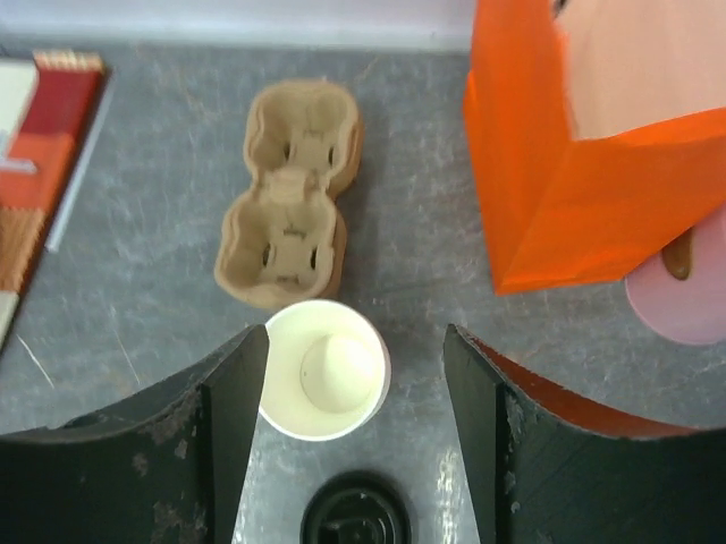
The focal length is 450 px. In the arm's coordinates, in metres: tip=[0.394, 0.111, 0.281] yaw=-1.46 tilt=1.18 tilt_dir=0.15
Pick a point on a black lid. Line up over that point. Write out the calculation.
Black lid: pixel (356, 509)
Spot straight below the gripper: (388, 386)
Gap right in the picture: about -0.028 m
Gap up in the picture: about -0.098 m
Picture right, in the arm's axes = (cos(yaw), sin(yaw)) = (cos(-1.46), sin(-1.46)) = (0.111, -0.994)
Picture up, in the arm's axes = (-sin(yaw), cos(yaw)) = (0.994, 0.111)
Move = gap right * picture right + gap up * picture up = -0.028 * (0.111, -0.994) + (-0.098) * (0.994, 0.111) = (-0.101, 0.017) m
New position = tip + move = (0.394, 0.111) + (-0.101, 0.017) = (0.293, 0.128) m
Distance to move = sqrt((-0.101)^2 + 0.017^2) = 0.102 m
Lined up to begin with (within 0.02 m)? 0.102 >= 0.02, so no
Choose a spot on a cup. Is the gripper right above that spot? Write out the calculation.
Cup: pixel (329, 362)
Spot straight below the gripper: (388, 386)
Gap right in the picture: about -0.044 m
Gap up in the picture: about 0.016 m
Picture right, in the arm's axes = (cos(yaw), sin(yaw)) = (cos(-1.46), sin(-1.46)) = (0.111, -0.994)
Picture up, in the arm's axes = (-sin(yaw), cos(yaw)) = (0.994, 0.111)
Move = gap right * picture right + gap up * picture up = -0.044 * (0.111, -0.994) + 0.016 * (0.994, 0.111) = (0.011, 0.046) m
New position = tip + move = (0.394, 0.111) + (0.011, 0.046) = (0.405, 0.157) m
Distance to move = sqrt(0.011^2 + 0.046^2) = 0.047 m
Lined up (within 0.02 m)? 0.047 >= 0.02, so no
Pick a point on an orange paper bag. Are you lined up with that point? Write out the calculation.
Orange paper bag: pixel (647, 116)
Spot straight below the gripper: (388, 386)
Gap right in the picture: about 0.105 m
Gap up in the picture: about 0.074 m
Picture right, in the arm's axes = (cos(yaw), sin(yaw)) = (cos(-1.46), sin(-1.46)) = (0.111, -0.994)
Picture up, in the arm's axes = (-sin(yaw), cos(yaw)) = (0.994, 0.111)
Move = gap right * picture right + gap up * picture up = 0.105 * (0.111, -0.994) + 0.074 * (0.994, 0.111) = (0.085, -0.096) m
New position = tip + move = (0.394, 0.111) + (0.085, -0.096) = (0.479, 0.015) m
Distance to move = sqrt(0.085^2 + (-0.096)^2) = 0.128 m
Lined up (within 0.02 m)? 0.128 >= 0.02, so no
